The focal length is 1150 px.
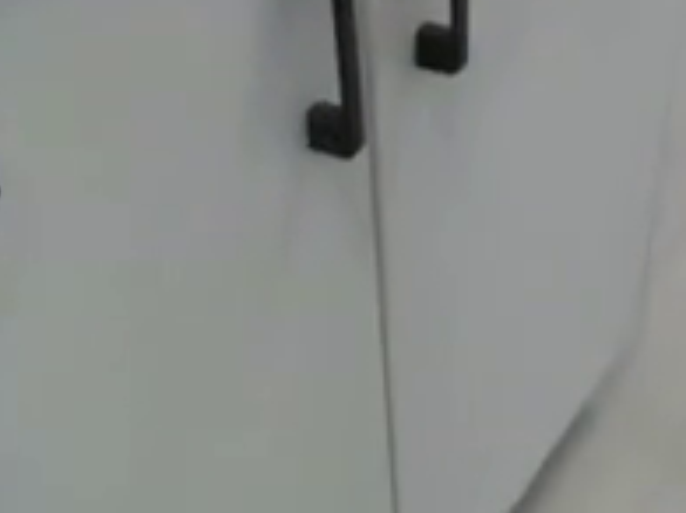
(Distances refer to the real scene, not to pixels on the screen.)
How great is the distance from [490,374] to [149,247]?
39.0cm

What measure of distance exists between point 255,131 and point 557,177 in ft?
1.135

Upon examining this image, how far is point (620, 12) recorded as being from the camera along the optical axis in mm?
759

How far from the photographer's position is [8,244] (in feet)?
1.193

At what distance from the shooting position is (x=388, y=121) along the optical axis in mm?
546

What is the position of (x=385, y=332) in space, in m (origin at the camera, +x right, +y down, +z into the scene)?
(0.022, 0.040, 0.614)

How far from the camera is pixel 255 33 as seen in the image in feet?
1.434

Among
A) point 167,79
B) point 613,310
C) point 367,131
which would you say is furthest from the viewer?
point 613,310

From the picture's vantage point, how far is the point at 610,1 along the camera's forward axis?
74.0cm

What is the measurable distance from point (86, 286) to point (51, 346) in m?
0.024

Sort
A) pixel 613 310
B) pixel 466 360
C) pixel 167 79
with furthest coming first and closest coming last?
pixel 613 310, pixel 466 360, pixel 167 79

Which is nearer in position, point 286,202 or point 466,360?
point 286,202

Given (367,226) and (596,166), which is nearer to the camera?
(367,226)

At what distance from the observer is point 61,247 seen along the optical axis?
0.385 metres

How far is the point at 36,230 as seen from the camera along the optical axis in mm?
372

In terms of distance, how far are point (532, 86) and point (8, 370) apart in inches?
15.43

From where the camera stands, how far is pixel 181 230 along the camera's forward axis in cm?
43.7

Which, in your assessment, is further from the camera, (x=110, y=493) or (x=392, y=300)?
(x=392, y=300)

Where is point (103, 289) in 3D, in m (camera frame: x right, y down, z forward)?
(-0.085, 0.012, 0.410)

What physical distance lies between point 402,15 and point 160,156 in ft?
0.542

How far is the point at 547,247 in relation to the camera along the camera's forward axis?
78.3 centimetres

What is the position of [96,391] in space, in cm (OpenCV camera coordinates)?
(-9.1, 5.0, 42.6)

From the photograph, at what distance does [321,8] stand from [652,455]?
28.56 inches
